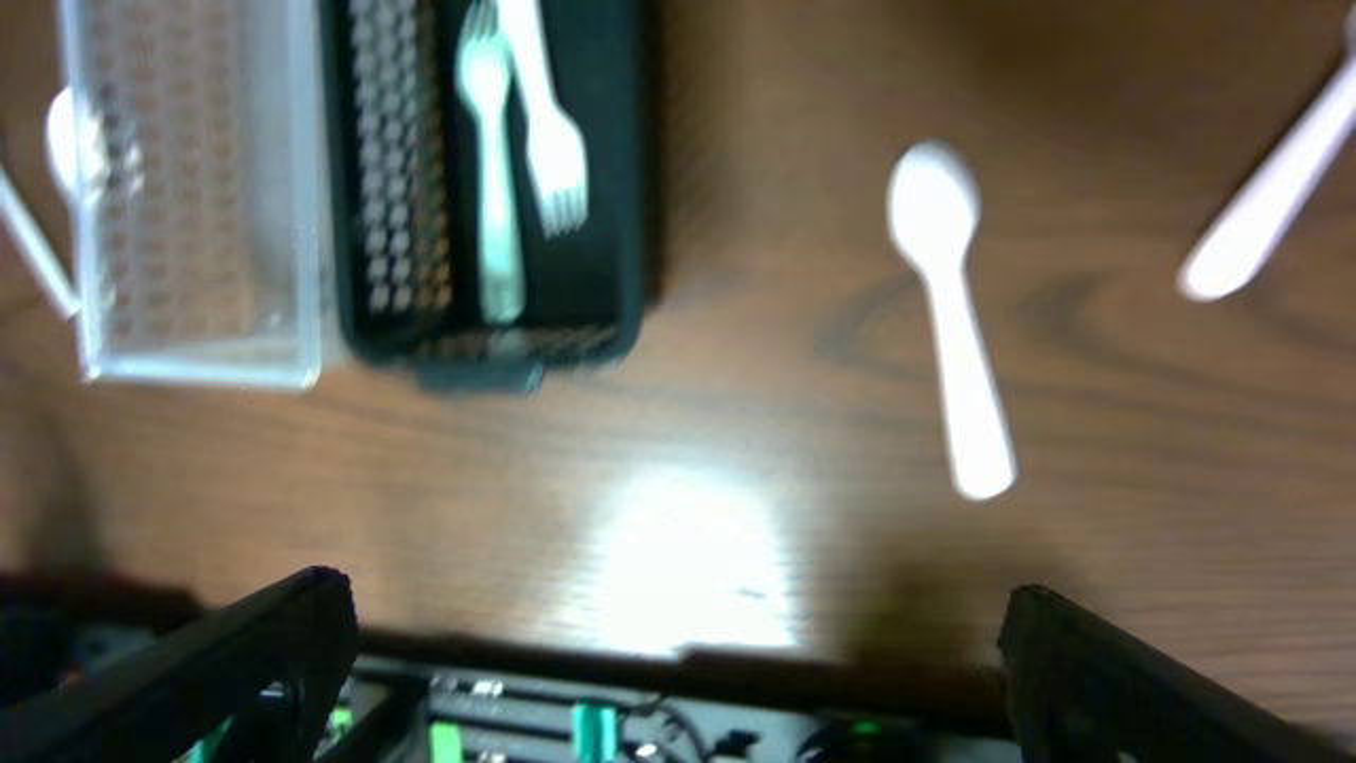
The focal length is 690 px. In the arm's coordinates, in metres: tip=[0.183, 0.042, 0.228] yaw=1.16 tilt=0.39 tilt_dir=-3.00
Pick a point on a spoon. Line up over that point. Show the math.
Spoon: pixel (935, 191)
Spot straight below the gripper: (781, 404)
Gap right in the image ≈ 0.067 m
Gap up in the image ≈ 0.098 m
Image right, in the arm's axes = (cos(yaw), sin(yaw)) = (cos(1.16), sin(1.16)) = (0.399, 0.917)
Image up, in the arm's axes = (-sin(yaw), cos(yaw)) = (-0.917, 0.399)
Move = gap right × image right + gap up × image up = 0.067 × (0.399, 0.917) + 0.098 × (-0.917, 0.399) = (-0.063, 0.101) m
Goal = tip + move = (0.183, 0.042) + (-0.063, 0.101) = (0.120, 0.143) m
Length of the move = √((-0.063)² + 0.101²) = 0.119 m
Already lined up (within 0.02 m)? 0.119 ≥ 0.02, so no
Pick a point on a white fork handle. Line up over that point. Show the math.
White fork handle: pixel (1240, 242)
Spot straight below the gripper: (781, 404)
Gap right in the image ≈ 0.185 m
Gap up in the image ≈ 0.073 m
Image right, in the arm's axes = (cos(yaw), sin(yaw)) = (cos(1.16), sin(1.16)) = (0.399, 0.917)
Image up, in the arm's axes = (-sin(yaw), cos(yaw)) = (-0.917, 0.399)
Move = gap right × image right + gap up × image up = 0.185 × (0.399, 0.917) + 0.073 × (-0.917, 0.399) = (0.007, 0.199) m
Goal = tip + move = (0.183, 0.042) + (0.007, 0.199) = (0.190, 0.241) m
Length of the move = √(0.007² + 0.199²) = 0.199 m
Already lined up (within 0.02 m)? 0.199 ≥ 0.02, so no
